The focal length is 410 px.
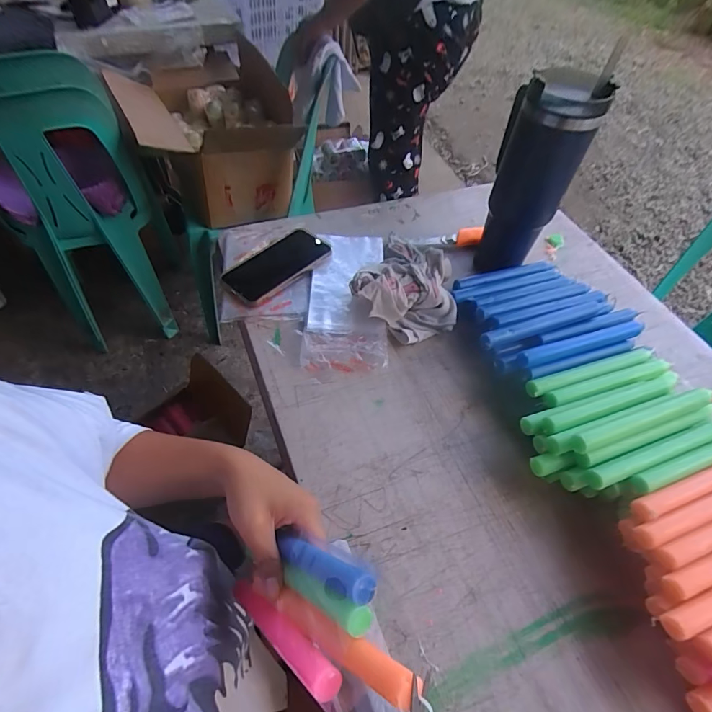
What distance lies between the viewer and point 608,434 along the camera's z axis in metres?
0.380

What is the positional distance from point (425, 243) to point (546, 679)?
57.0 centimetres

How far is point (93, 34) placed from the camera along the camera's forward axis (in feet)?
3.674

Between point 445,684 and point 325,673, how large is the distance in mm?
141

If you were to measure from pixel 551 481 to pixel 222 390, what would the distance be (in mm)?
830

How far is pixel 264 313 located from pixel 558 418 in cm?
37.3

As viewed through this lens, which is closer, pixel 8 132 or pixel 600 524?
pixel 600 524

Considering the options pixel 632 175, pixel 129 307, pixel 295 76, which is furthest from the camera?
pixel 632 175

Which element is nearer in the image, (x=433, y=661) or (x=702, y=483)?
(x=433, y=661)

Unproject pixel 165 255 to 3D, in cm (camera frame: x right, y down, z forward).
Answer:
(-76.1, -38.5, 165.3)

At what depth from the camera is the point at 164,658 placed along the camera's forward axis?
0.744 feet

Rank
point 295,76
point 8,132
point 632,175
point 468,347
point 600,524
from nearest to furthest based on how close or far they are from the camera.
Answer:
point 600,524 < point 468,347 < point 8,132 < point 295,76 < point 632,175

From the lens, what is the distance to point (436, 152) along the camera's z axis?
2504 mm

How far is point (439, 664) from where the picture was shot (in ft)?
1.023

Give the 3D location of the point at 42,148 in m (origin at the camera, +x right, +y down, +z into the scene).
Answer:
(-0.666, -0.432, 0.901)

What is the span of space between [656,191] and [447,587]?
2.635 metres

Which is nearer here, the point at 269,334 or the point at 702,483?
the point at 702,483

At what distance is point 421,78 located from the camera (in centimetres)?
122.6

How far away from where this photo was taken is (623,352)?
0.496m

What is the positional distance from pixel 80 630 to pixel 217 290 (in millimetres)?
1463

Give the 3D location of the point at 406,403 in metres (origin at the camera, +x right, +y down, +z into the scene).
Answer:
(0.058, 0.060, 0.477)

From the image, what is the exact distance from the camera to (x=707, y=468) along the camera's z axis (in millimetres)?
381

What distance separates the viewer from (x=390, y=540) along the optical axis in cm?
37.5
